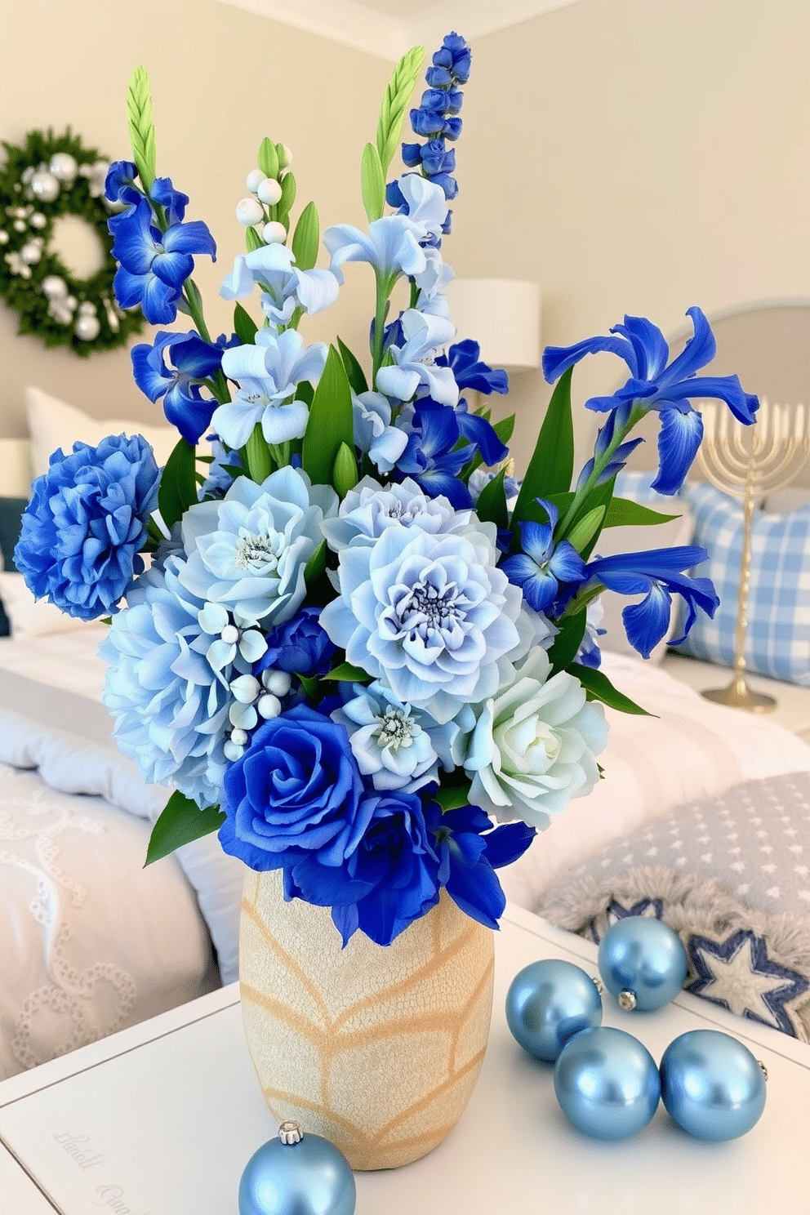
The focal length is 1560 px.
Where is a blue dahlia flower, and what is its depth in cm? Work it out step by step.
Position in the image: (166, 687)
Edge pixels: (147, 574), (193, 799)
Size in pixels = sqrt((193 - 147)**2 + (799 - 574)**2) = 230 px
Physical size ~ 13.7 cm
Distance = focal length * physical size / size in pixels = 1560 * 13.7 / 230 = 92.9 cm
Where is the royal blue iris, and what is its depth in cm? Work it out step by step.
Position in the image: (660, 385)
Edge pixels: (548, 346), (749, 422)
Size in pixels = sqrt((749 - 548)**2 + (422 - 346)**2) = 215 px
Physical size ~ 12.6 cm
Distance = focal length * physical size / size in pixels = 1560 * 12.6 / 215 = 91.4 cm
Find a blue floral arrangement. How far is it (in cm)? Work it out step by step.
Position in the image: (358, 545)
Edge pixels: (278, 144), (402, 923)
Size in pixels = sqrt((402 - 278)**2 + (923 - 144)**2) = 789 px
Physical size ~ 46.9 cm
Distance = focal length * physical size / size in pixels = 1560 * 46.9 / 789 = 92.7 cm
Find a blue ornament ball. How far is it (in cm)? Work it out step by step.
Position in the image: (712, 1085)
Edge pixels: (680, 1035), (742, 1134)
Size in pixels = sqrt((742 - 680)**2 + (1134 - 1035)**2) = 117 px
Physical size ~ 8.2 cm
Distance = focal length * physical size / size in pixels = 1560 * 8.2 / 117 = 109.3 cm
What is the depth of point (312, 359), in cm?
92.7
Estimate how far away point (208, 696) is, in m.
0.924
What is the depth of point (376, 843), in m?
0.902
